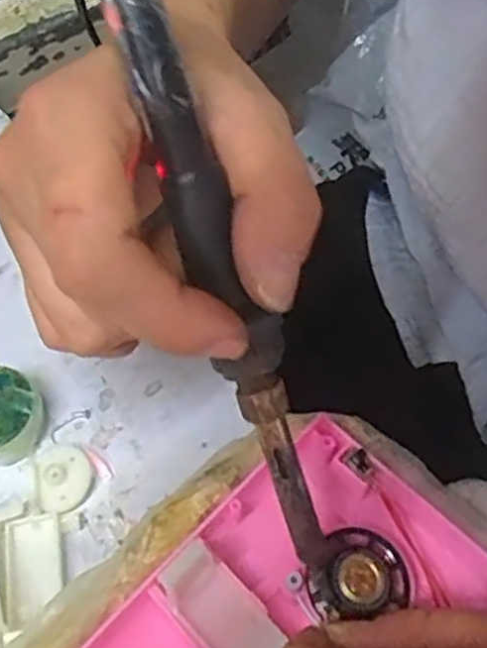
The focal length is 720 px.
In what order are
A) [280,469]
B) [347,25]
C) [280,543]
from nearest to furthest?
[280,469] < [280,543] < [347,25]

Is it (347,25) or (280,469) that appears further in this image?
(347,25)

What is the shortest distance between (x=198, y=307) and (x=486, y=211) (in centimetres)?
11.6

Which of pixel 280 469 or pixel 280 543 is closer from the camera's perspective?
pixel 280 469

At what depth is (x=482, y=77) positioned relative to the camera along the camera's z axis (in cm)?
21.8

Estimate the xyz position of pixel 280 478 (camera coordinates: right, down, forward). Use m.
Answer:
(0.009, 0.039, 0.198)

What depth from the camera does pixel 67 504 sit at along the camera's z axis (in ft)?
0.858

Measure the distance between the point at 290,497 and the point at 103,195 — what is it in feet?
0.310

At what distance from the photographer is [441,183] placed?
247mm

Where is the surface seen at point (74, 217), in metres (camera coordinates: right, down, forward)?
(-0.037, -0.023, 0.154)

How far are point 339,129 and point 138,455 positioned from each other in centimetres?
54.7

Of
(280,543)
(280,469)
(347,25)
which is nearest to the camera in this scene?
(280,469)

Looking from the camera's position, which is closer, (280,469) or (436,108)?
(280,469)

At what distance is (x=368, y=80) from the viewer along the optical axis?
689mm

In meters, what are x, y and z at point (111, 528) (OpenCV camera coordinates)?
(-0.046, 0.069, 0.261)

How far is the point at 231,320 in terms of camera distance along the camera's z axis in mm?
170

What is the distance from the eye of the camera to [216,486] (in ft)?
0.740

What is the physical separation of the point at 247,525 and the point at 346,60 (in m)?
0.558

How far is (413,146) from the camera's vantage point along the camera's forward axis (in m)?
0.255

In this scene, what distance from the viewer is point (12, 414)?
0.862 feet

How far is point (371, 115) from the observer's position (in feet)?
2.326

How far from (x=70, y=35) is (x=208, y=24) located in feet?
0.699

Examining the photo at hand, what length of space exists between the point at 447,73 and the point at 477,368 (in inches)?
4.85
